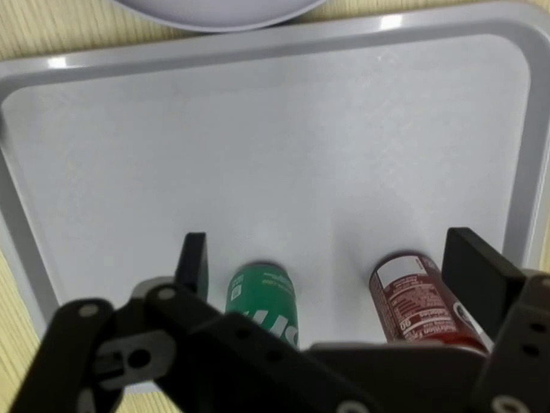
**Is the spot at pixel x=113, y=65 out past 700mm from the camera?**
no

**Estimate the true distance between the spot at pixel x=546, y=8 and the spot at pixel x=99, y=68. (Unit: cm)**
roughly 28.8cm

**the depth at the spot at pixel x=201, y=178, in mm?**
329mm.

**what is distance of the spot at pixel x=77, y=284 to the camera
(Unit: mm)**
370mm or so.

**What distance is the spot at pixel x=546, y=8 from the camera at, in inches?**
That's 11.3in.

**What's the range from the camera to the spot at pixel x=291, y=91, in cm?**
The depth is 30.3cm.

